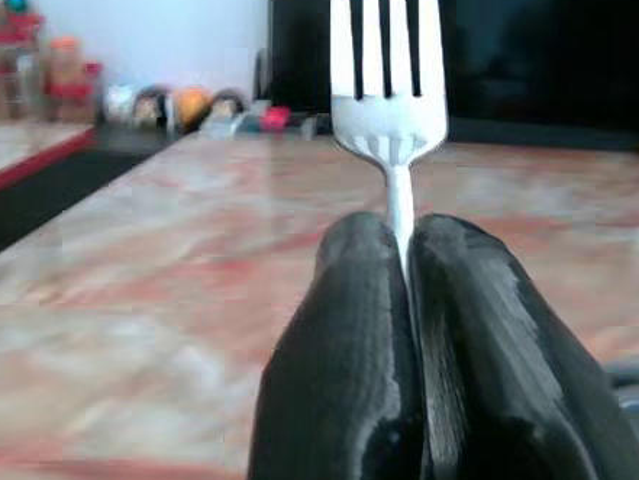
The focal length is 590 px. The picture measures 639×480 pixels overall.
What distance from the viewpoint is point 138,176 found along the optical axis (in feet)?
2.122

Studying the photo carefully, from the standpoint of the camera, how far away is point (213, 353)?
12.51 inches

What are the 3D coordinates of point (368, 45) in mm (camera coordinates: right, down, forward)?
(10, -40, 124)

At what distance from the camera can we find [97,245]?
0.456 meters

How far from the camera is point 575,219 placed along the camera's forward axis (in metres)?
0.520

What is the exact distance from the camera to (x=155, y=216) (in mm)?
520

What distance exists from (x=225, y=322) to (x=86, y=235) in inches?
7.54

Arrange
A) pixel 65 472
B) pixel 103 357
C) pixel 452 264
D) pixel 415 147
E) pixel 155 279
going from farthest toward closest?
pixel 155 279, pixel 103 357, pixel 65 472, pixel 415 147, pixel 452 264

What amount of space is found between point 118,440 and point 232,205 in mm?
319

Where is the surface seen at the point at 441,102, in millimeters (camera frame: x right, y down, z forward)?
(24, -27, 118)

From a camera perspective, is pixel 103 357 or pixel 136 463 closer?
pixel 136 463

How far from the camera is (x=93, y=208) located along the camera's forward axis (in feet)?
1.776

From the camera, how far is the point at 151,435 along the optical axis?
25.7 cm

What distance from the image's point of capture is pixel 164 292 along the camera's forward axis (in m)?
0.384

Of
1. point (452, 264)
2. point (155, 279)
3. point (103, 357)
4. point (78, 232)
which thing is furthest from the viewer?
point (78, 232)

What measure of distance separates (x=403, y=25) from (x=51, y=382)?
10.04 inches

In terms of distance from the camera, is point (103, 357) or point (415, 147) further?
point (103, 357)

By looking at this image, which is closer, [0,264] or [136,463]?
[136,463]

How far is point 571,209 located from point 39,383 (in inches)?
18.51

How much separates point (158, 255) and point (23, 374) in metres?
0.155

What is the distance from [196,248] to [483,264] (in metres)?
0.393

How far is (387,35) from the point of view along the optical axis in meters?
0.126

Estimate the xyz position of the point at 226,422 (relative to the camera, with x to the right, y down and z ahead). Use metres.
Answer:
(-0.042, 0.084, 0.265)
